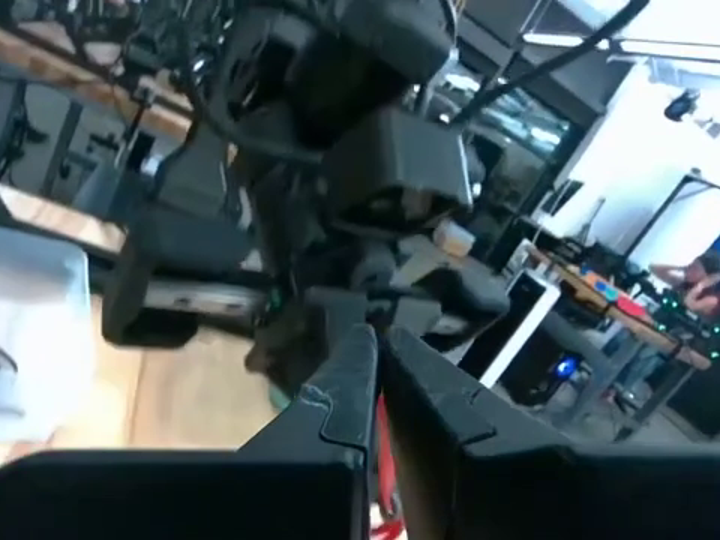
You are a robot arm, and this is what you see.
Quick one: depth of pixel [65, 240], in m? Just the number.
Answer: 0.549
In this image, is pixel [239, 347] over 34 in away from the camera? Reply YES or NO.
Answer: NO.
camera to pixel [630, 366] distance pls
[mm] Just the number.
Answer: 3164
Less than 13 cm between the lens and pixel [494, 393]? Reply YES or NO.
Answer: YES.
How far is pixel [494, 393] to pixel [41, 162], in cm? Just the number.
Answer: 276.8
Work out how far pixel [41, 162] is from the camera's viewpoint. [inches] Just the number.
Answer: 90.1
